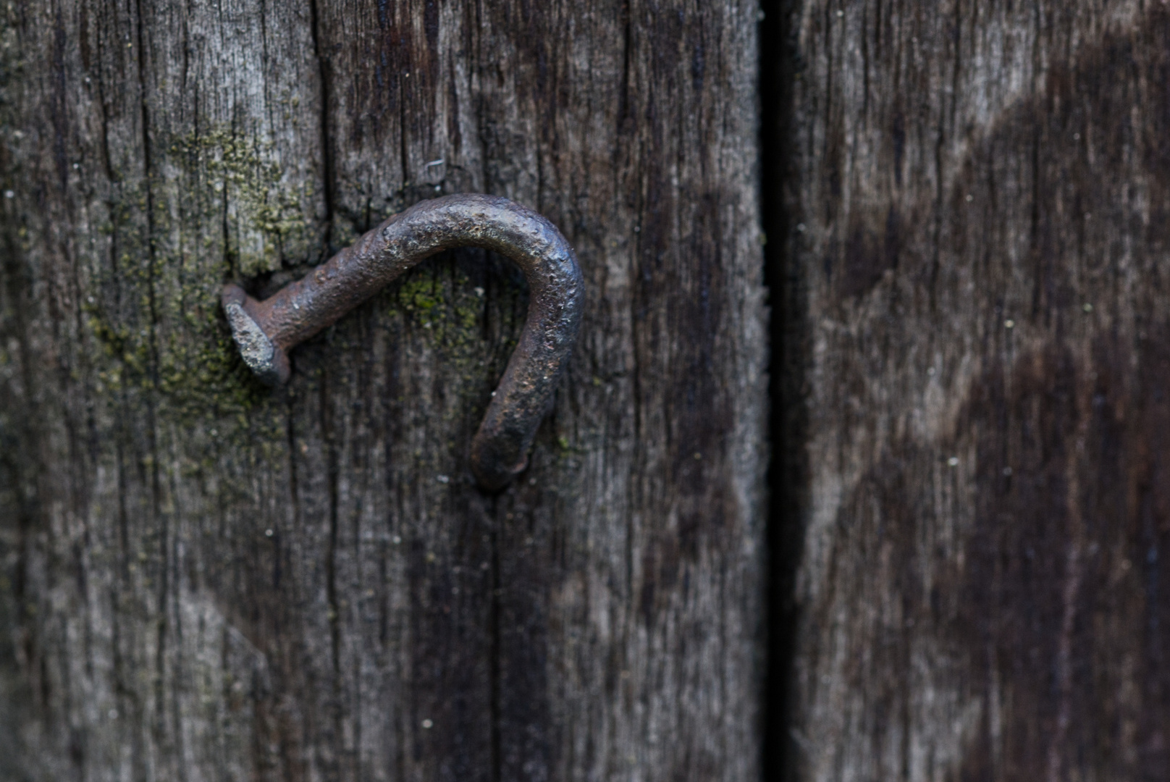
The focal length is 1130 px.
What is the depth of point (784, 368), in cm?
10.6
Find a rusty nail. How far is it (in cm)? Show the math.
Pixel: (394, 260)
Opposite edges: (226, 284), (577, 326)
Size in pixels = sqrt((577 - 226)^2 + (326 - 284)^2) = 354 px
Real size ≈ 2.9 cm
Distance from the camera = focal length * real size / size in pixels = 1130 * 2.9 / 354 = 9.3 cm
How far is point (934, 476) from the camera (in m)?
0.107
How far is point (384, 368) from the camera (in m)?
0.099
